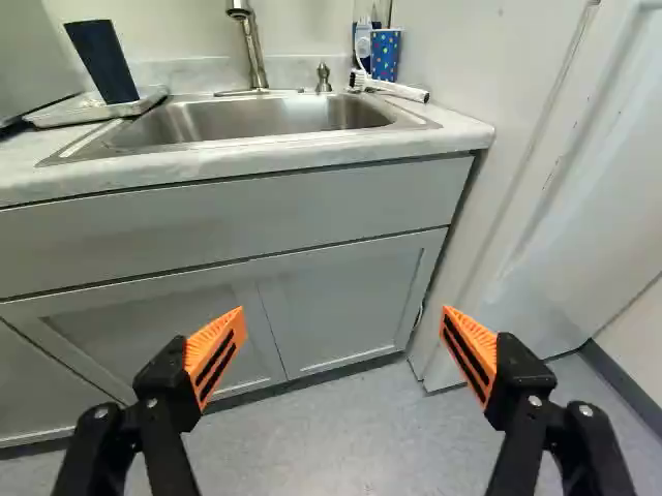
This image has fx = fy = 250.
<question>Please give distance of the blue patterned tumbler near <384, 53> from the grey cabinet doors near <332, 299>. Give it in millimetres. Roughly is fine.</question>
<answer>615 mm</answer>
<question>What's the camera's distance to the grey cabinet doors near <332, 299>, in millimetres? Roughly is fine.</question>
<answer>518 mm</answer>
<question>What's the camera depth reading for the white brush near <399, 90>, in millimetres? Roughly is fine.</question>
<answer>597 mm</answer>
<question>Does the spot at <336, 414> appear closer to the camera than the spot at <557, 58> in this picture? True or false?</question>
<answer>false</answer>
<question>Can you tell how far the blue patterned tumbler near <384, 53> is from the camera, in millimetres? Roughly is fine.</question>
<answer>609 mm</answer>
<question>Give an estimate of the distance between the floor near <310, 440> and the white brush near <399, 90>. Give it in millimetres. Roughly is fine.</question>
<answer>896 mm</answer>
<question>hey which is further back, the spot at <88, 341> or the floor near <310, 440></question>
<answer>the floor near <310, 440></answer>
